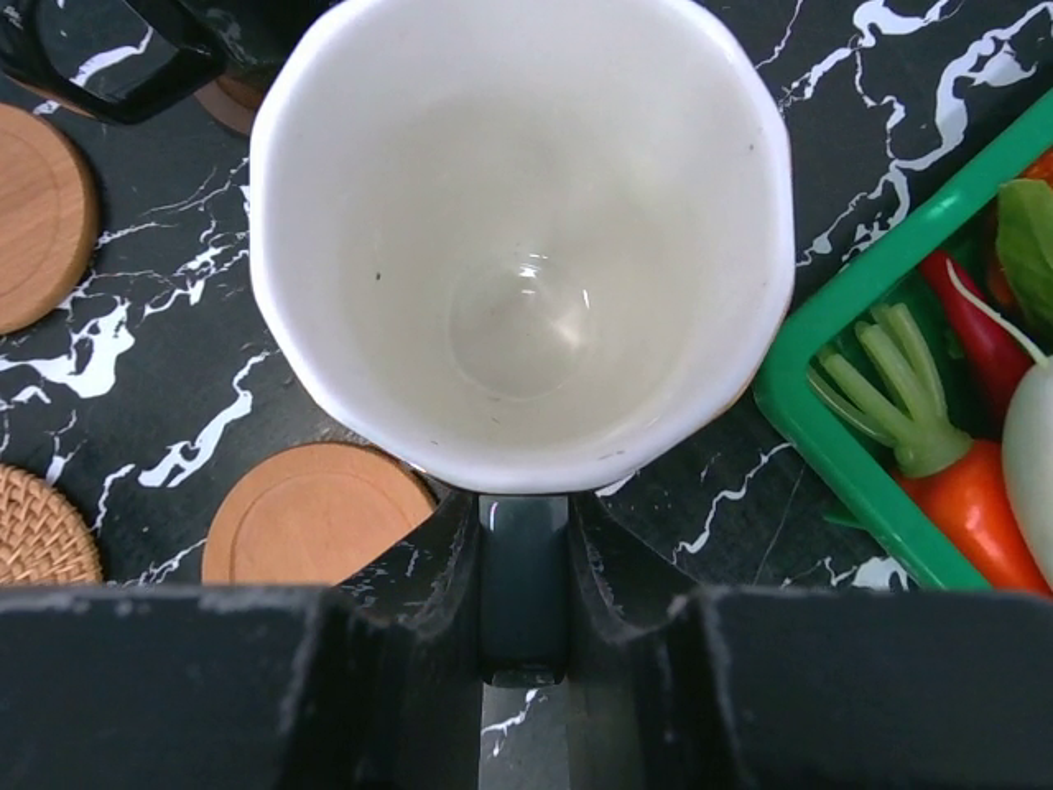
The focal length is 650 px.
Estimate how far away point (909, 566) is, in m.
0.177
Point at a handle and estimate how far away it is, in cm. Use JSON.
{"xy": [199, 61], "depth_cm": 20.0}
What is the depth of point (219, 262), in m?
0.244
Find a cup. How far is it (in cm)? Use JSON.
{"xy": [520, 204], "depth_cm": 15.3}
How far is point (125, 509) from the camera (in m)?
0.238
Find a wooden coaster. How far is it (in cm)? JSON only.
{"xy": [50, 204], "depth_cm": 24.0}
